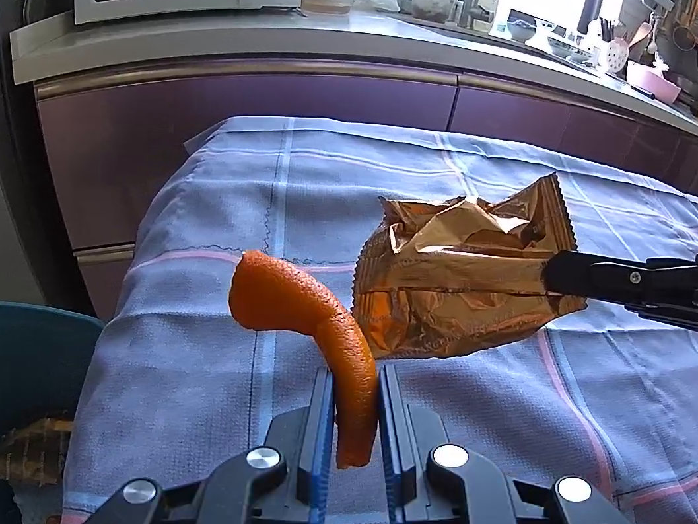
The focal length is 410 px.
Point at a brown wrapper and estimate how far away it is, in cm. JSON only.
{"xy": [449, 279], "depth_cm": 17.0}
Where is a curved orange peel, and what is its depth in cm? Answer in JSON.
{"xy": [273, 294], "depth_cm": 13.5}
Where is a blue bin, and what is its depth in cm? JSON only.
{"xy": [31, 345], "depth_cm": 25.4}
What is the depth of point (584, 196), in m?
0.41
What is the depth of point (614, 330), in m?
0.25
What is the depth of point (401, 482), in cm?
7.6
